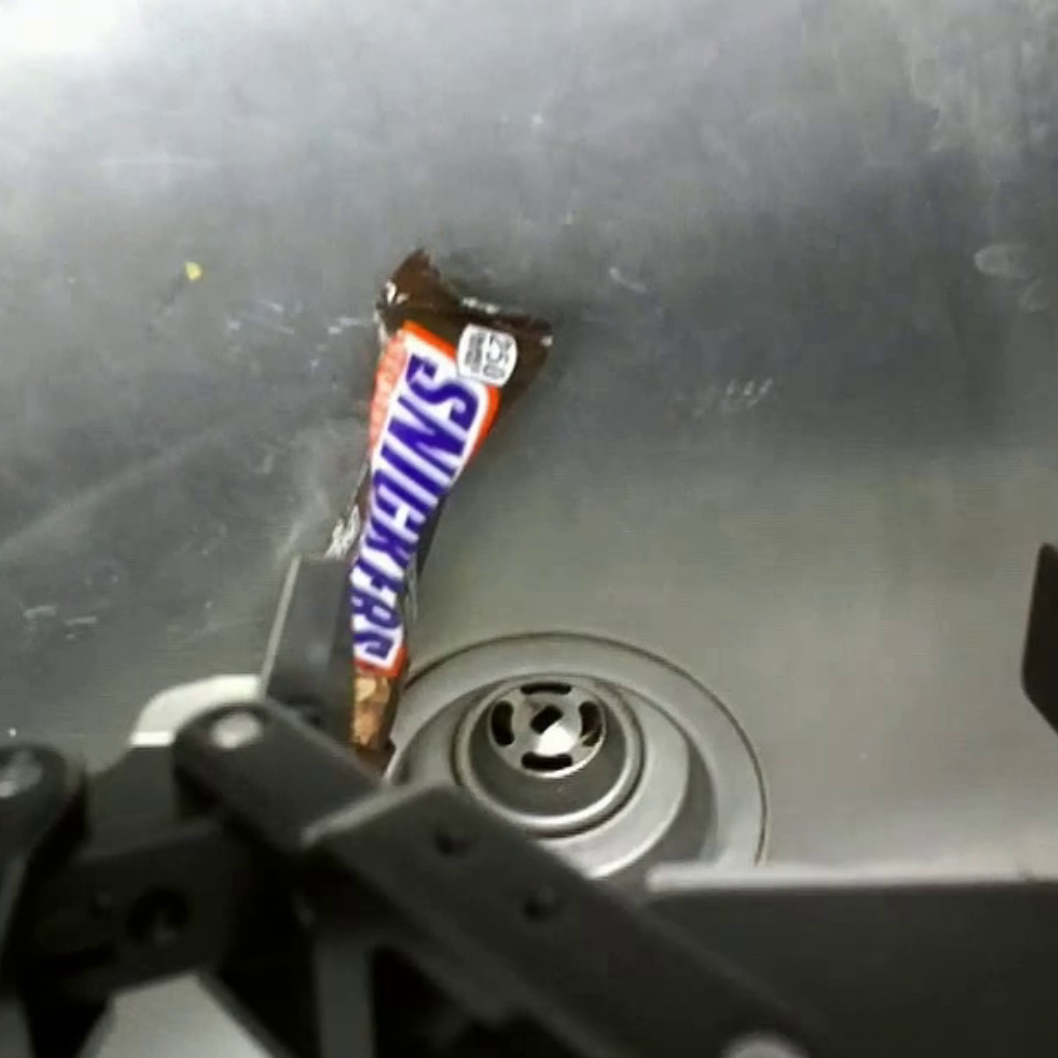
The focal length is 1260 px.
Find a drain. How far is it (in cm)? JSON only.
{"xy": [560, 724], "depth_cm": 33.1}
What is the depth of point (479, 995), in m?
0.081
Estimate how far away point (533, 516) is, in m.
0.303
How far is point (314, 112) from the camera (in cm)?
27.0
